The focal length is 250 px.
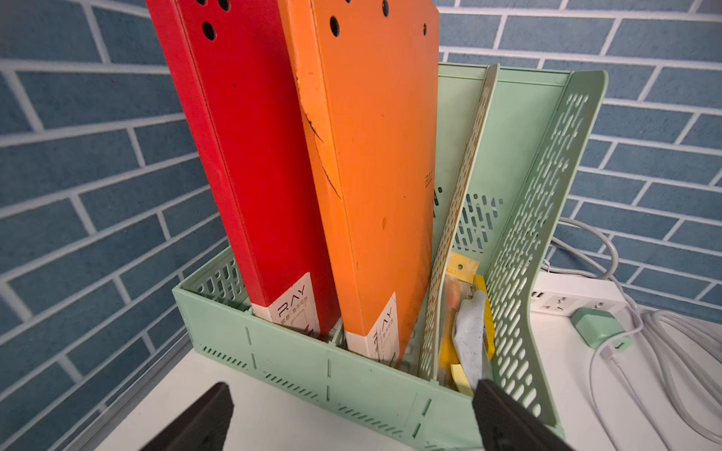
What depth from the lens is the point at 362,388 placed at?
0.679ft

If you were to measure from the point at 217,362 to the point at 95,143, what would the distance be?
0.745 feet

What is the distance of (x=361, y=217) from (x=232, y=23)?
13.9 centimetres

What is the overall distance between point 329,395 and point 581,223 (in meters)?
0.421

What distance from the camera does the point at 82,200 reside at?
221 millimetres

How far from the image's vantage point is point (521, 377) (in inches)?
8.67

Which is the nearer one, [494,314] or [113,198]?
[113,198]

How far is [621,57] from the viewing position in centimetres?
31.7

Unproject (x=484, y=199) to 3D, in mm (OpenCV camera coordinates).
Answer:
(184, -55, 353)

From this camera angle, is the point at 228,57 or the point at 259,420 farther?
the point at 259,420

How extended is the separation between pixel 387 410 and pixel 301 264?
14.1cm

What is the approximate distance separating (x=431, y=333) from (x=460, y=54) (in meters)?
0.377

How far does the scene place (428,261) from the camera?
38.3 centimetres

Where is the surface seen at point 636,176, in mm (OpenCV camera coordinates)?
(406, -88, 362)

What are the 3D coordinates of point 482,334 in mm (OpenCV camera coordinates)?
(141, 95, 275)

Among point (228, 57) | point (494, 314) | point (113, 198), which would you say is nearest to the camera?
point (228, 57)

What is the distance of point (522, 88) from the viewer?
287 millimetres

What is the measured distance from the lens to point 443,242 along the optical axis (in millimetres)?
326

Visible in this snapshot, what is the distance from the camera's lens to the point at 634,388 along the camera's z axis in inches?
11.37

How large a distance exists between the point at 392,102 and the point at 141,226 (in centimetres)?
28.5

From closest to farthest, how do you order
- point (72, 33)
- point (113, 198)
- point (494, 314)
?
point (72, 33)
point (113, 198)
point (494, 314)

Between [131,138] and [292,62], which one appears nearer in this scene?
[292,62]

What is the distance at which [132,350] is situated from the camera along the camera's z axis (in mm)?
293
